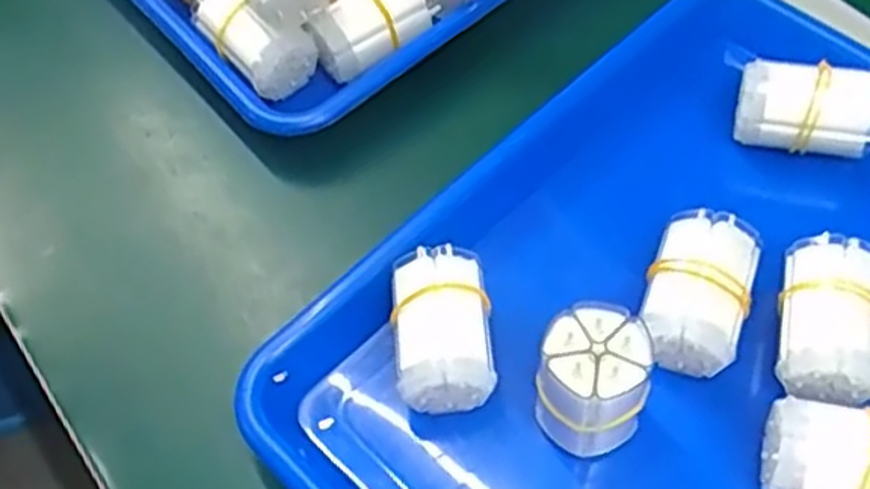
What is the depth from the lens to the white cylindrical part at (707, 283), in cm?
37.8
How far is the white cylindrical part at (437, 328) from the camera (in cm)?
38.0
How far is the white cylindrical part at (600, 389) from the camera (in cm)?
35.3
